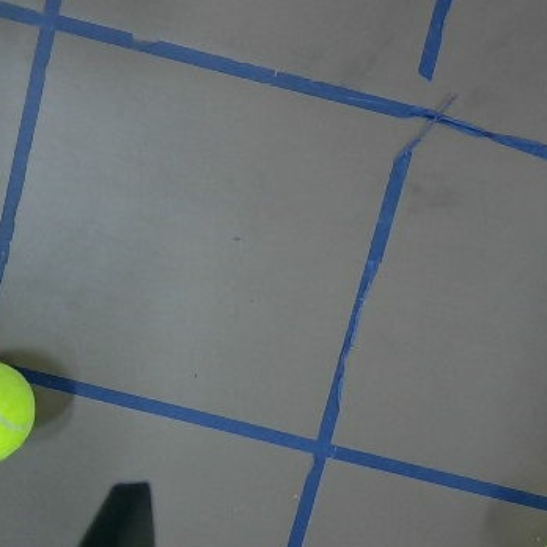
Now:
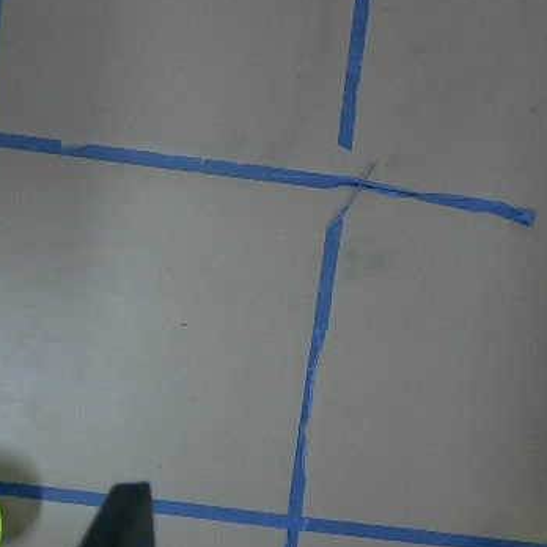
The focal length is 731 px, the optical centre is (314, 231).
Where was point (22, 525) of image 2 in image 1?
[54, 415]
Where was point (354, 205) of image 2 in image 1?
[426, 138]
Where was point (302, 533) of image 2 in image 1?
[329, 460]
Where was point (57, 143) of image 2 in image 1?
[128, 36]
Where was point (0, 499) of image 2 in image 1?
[35, 387]
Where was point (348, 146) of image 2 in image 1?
[428, 76]
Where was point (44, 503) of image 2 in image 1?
[77, 398]
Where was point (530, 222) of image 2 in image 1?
out of view
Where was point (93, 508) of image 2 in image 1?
[125, 409]
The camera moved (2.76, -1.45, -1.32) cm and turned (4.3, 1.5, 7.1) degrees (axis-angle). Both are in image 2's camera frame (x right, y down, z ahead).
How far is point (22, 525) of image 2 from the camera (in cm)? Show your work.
In image 1: (54, 415)
Lens distortion: small
With the camera's turn undone = (54, 415) rotated by (-4.3, -1.5, -7.1) degrees = (55, 510)
Disparity in x = 55 - 22 = 33 px
Pixels from centre = 55 - 314 = -259 px
Depth = (focal length × move right - pixels from centre × move ahead) / disparity = (731 × 2.76 - (-259) × (-1.32)) / 33 = (2017.56 - 341.88) / 33 = 1675.68 / 33 = 50.8 cm
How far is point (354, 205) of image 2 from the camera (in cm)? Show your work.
In image 1: (426, 138)
Lens distortion: small
With the camera's turn undone = (426, 138) rotated by (-4.3, -1.5, -7.1) degrees = (397, 182)
Disparity in x = 397 - 354 = 43 px
Pixels from centre = 397 - 314 = 83 px
Depth = (focal length × move right - pixels from centre × move ahead) / disparity = (731 × 2.76 - 83 × (-1.32)) / 43 = (2017.56 - (-109.56)) / 43 = 2127.12 / 43 = 49.5 cm
